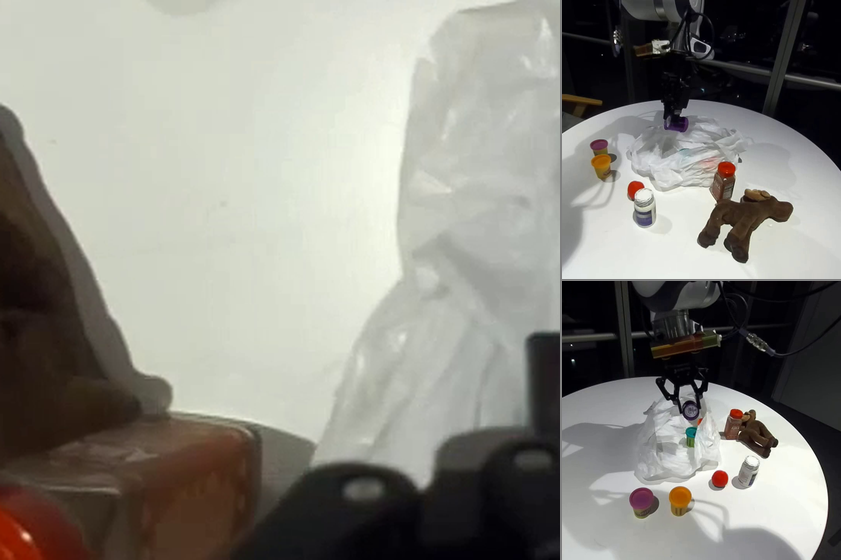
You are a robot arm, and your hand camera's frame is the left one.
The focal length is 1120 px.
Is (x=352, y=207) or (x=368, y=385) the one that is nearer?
(x=368, y=385)

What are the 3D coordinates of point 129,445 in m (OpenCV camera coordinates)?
(-0.041, 0.048, 0.341)

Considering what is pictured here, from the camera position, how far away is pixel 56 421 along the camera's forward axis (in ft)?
1.212

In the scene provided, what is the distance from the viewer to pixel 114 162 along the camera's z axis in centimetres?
39.6

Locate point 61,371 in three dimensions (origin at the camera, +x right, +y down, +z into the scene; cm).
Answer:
(-6.5, 2.8, 37.3)

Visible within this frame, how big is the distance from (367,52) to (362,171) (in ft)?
0.122

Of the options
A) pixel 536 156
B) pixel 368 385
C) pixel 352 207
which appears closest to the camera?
pixel 536 156

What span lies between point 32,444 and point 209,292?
2.76 inches

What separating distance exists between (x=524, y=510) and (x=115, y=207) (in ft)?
0.980

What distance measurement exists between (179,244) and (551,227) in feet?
0.522

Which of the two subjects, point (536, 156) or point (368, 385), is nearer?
point (536, 156)

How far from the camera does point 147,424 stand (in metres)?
0.369

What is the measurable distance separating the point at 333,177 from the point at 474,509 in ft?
0.802

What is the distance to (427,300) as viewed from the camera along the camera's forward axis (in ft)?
0.909

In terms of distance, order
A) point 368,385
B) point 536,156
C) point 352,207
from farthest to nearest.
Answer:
point 352,207 > point 368,385 > point 536,156

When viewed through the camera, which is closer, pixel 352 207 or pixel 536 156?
pixel 536 156

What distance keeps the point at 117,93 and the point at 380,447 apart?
0.549 feet

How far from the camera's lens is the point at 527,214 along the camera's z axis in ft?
0.877

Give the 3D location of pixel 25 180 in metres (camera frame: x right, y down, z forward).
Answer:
(-0.083, -0.034, 0.403)

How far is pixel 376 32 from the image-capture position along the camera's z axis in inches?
13.76

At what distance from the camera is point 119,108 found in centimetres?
39.4

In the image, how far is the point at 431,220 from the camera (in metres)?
0.303

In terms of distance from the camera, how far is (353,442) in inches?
12.56
